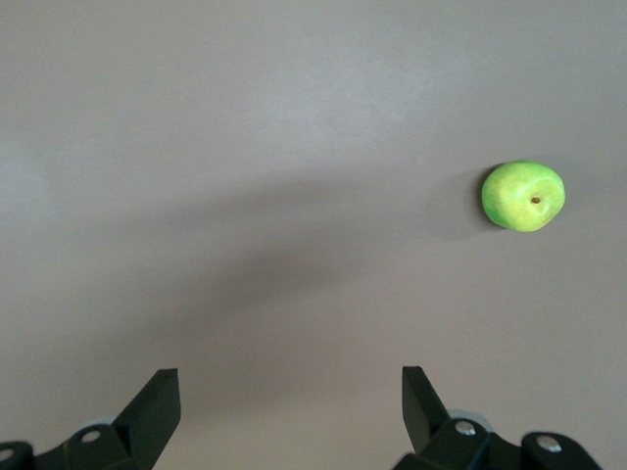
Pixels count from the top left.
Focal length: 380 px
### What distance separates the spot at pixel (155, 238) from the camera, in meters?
0.470 m.

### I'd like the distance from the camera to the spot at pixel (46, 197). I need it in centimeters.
45.4 cm.

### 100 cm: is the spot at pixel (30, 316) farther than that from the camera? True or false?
False.

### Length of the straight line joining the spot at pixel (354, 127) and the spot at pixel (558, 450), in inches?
15.8 in.

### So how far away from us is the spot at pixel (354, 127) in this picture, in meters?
0.449 m.

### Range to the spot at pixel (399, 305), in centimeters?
50.2 cm.

